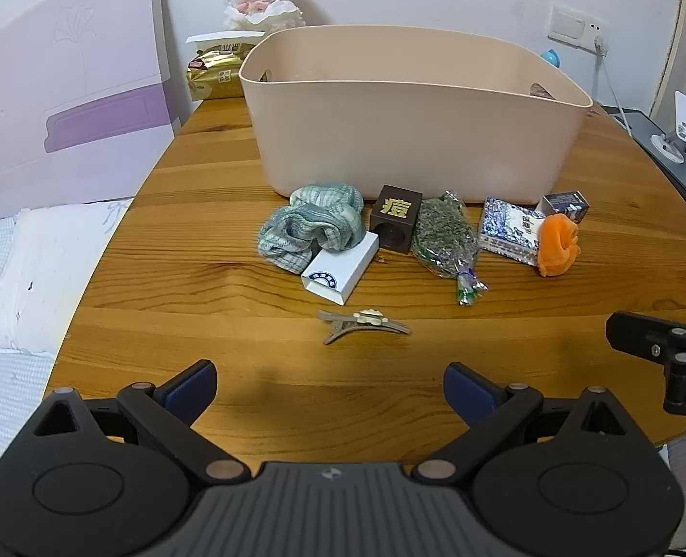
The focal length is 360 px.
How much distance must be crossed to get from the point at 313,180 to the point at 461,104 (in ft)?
0.431

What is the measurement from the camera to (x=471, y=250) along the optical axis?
10.09 inches

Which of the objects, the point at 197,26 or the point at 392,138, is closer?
the point at 392,138

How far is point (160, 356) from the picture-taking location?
0.730ft

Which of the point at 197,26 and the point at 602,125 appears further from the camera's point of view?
the point at 197,26

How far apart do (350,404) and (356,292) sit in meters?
0.082

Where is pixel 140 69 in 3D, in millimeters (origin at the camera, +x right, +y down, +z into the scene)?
(-388, -405, 530)

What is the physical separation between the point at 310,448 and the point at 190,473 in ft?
0.463

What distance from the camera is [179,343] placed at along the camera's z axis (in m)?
0.229

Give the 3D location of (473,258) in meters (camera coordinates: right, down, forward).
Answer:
(0.096, -0.014, 0.254)

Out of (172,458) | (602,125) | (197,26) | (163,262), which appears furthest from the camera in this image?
(197,26)

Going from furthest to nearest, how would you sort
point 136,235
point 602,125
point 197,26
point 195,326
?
point 197,26
point 602,125
point 136,235
point 195,326

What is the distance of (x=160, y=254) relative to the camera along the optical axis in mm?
282

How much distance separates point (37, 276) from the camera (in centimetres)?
62.8

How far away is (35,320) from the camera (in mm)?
596

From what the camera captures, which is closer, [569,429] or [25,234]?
[569,429]

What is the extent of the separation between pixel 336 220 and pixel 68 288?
70.2 centimetres

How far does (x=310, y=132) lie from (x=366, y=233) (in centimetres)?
8.6

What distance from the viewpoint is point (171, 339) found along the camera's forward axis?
0.758 ft

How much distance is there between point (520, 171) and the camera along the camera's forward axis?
0.876ft

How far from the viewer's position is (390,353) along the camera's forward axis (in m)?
0.224

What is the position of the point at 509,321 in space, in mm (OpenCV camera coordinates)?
(119, 31, 236)

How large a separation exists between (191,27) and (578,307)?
790 millimetres
